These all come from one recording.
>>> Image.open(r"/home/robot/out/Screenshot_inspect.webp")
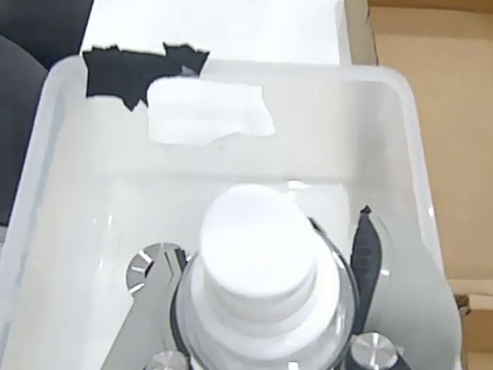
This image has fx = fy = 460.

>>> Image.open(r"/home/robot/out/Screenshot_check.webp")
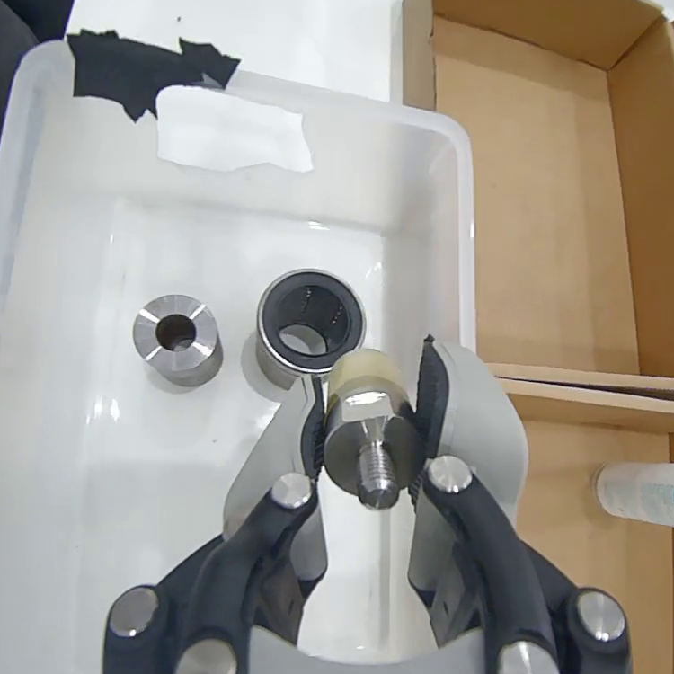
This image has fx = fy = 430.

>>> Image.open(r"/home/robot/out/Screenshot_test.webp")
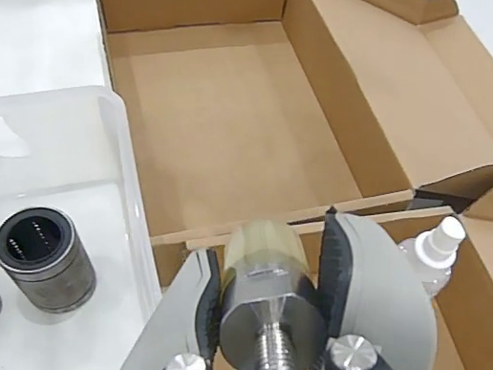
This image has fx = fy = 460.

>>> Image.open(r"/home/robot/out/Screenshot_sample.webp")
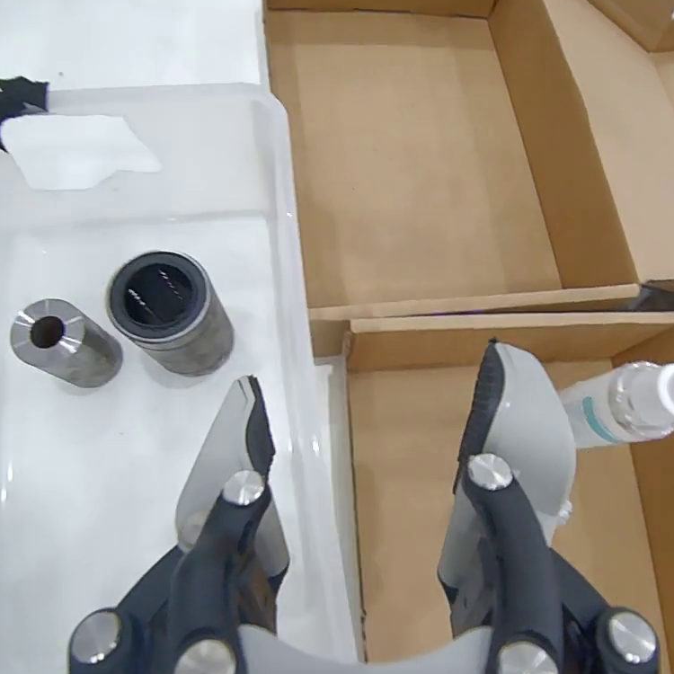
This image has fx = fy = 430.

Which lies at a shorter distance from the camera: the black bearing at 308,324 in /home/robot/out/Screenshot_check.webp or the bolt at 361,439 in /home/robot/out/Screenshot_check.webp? bolt
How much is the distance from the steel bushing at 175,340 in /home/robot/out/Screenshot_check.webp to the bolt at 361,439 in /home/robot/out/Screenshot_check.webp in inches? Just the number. 6.0
